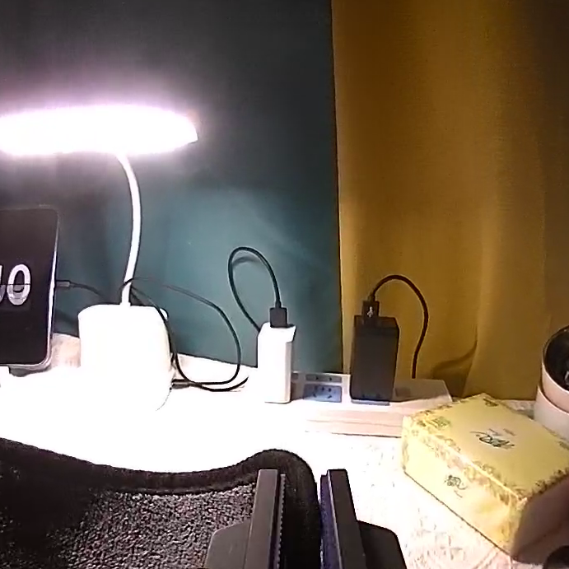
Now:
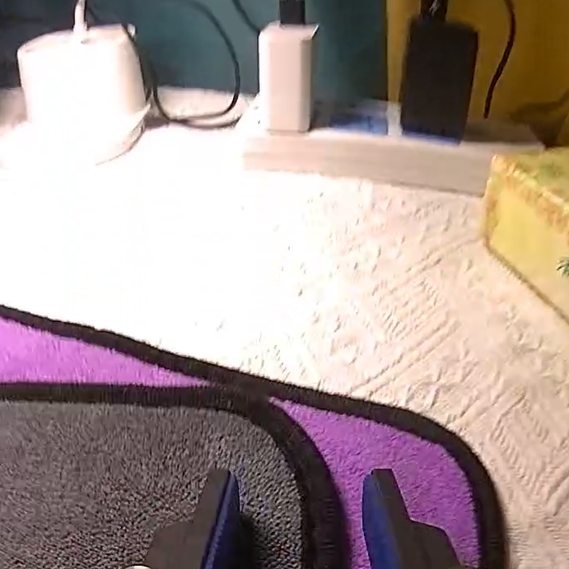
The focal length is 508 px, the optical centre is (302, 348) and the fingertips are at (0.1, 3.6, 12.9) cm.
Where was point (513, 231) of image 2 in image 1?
[418, 462]
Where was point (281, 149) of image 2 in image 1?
[271, 412]
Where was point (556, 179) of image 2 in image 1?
[441, 428]
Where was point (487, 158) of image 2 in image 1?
[404, 416]
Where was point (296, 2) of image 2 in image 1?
[281, 310]
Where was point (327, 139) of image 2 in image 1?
[301, 406]
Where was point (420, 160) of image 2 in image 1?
[363, 417]
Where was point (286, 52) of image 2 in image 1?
[275, 347]
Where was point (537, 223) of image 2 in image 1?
[430, 456]
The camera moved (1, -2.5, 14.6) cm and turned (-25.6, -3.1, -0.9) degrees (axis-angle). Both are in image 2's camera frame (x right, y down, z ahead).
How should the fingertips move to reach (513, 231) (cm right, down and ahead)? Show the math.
Match in image 1: (418, 462)
Lens distortion: too large to triangulate
Depth by eye ≈ 21.1 cm
Right of the camera ≈ 9.5 cm
Down from the camera ≈ -5.3 cm
Offset = (right, down, depth) - fingertips = (9.5, -5.3, 21.1) - (0.1, 3.6, 12.9) = (9.4, -8.9, 8.2) cm
Would closing now pinch that exact spot? no
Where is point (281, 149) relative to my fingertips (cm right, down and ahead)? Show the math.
Match in image 1: (271, 412)
Lens distortion: too large to triangulate
Depth by eye ≈ 27.3 cm
Right of the camera ≈ -1.2 cm
Down from the camera ≈ -11.3 cm
Offset = (right, down, depth) - fingertips = (-1.2, -11.3, 27.3) - (0.1, 3.6, 12.9) = (-1.3, -14.9, 14.4) cm
Would closing now pinch that exact spot? no
